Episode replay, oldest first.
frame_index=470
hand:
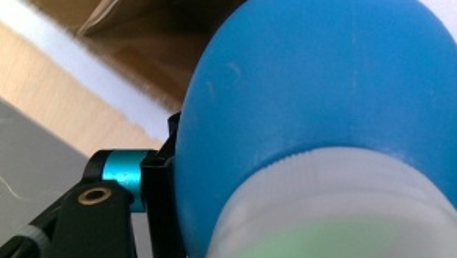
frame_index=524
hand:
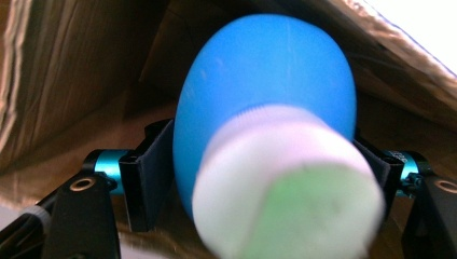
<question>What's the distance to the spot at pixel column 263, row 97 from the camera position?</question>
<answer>approximately 6.4 cm</answer>
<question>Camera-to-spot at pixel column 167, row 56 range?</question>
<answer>approximately 21.1 cm</answer>
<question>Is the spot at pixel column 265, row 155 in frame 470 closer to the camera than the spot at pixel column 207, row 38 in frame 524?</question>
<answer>yes</answer>
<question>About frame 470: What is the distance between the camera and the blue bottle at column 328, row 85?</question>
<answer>approximately 8.0 cm</answer>
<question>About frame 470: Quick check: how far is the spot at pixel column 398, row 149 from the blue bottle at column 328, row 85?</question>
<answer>approximately 2.3 cm</answer>
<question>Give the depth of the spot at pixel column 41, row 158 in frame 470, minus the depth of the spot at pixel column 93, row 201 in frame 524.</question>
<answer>130.1 cm</answer>
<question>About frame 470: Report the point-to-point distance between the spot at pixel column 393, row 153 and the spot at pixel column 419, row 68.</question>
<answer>approximately 2.4 cm</answer>
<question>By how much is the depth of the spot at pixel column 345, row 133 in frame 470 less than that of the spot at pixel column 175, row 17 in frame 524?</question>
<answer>12.2 cm</answer>
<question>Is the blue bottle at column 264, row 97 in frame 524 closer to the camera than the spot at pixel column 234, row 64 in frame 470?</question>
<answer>yes</answer>
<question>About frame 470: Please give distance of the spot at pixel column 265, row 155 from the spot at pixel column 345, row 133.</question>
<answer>approximately 2.0 cm</answer>
